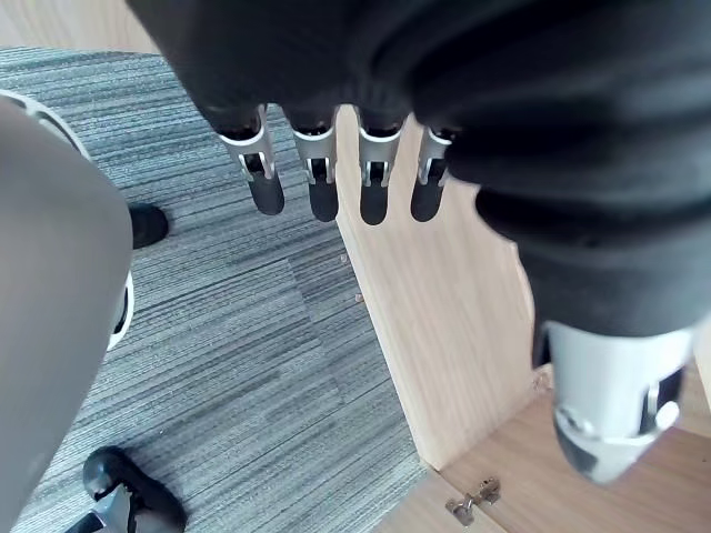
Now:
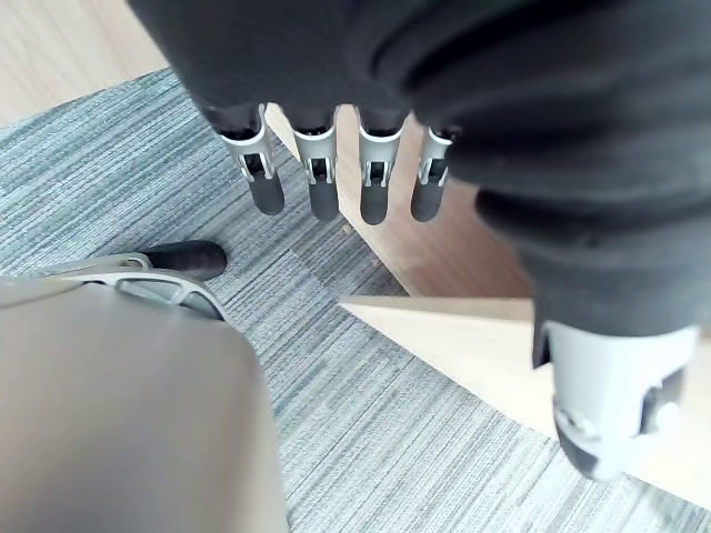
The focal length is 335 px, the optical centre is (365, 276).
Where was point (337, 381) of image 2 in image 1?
[283, 395]
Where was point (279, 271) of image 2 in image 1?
[269, 274]
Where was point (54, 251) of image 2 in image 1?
hidden
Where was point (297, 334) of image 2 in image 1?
[262, 338]
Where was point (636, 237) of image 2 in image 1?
on the gripper
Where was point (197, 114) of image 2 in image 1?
hidden
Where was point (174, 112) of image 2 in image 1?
hidden
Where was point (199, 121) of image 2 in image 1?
hidden
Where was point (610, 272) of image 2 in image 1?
on the gripper
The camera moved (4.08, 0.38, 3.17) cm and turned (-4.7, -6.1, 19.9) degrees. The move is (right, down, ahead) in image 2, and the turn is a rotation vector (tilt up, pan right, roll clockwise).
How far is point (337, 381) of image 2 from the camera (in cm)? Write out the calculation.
Same point in image 1: (283, 395)
Lens distortion: small
With the camera's turn undone = (283, 395) rotated by (4.7, 6.1, -19.9) degrees = (360, 378)
Disparity in x = 360 - 337 = 23 px
Pixels from centre = 360 - 365 = -5 px
Depth = (focal length * move right - pixels from centre * move ahead) / disparity = (335 * 4.08 - (-5) * 3.17) / 23 = (1366.8 - (-15.85)) / 23 = 1382.65 / 23 = 60.1 cm
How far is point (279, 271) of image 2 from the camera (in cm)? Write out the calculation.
Same point in image 1: (269, 274)
Lens distortion: small
With the camera's turn undone = (269, 274) rotated by (4.7, 6.1, -19.9) degrees = (306, 273)
Disparity in x = 306 - 279 = 27 px
Pixels from centre = 306 - 365 = -59 px
Depth = (focal length * move right - pixels from centre * move ahead) / disparity = (335 * 4.08 - (-59) * 3.17) / 27 = (1366.8 - (-187.03)) / 27 = 1553.83 / 27 = 57.5 cm
